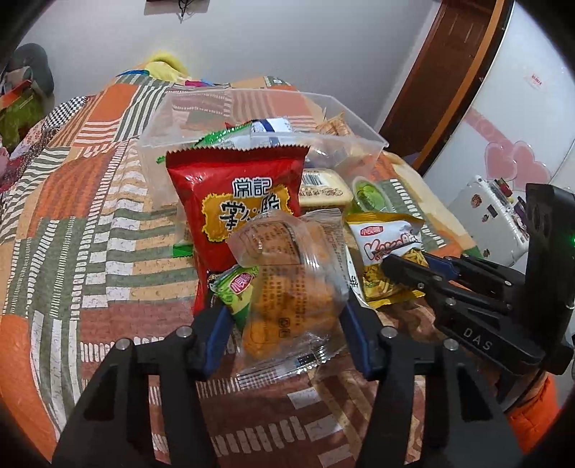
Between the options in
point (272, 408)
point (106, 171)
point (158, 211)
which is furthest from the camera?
point (106, 171)

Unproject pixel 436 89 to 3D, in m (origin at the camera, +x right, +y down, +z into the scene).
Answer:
(1.287, -1.238, 1.279)

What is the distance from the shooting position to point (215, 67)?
43.25 inches

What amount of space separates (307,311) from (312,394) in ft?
0.220

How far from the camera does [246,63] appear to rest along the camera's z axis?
45.43 inches

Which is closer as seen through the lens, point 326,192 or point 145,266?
point 145,266

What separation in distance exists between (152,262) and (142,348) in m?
0.108

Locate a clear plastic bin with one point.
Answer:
[201, 108]

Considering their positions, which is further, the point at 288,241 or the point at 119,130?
the point at 119,130

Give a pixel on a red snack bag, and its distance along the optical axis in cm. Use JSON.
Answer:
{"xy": [237, 202], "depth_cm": 12.3}

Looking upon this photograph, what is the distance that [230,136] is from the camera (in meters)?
0.146

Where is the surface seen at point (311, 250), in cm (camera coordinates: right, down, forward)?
(1.1, 0.8, 10.4)

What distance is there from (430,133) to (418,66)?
0.725m

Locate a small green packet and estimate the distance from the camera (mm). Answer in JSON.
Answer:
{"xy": [237, 292], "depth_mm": 108}

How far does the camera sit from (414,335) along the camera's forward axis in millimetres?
143

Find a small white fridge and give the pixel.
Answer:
(492, 216)

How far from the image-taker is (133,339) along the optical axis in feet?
0.361

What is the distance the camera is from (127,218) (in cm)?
17.3

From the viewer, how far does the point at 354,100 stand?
5.593ft

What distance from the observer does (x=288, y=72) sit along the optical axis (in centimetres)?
131.6

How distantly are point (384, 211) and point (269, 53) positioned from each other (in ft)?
5.059
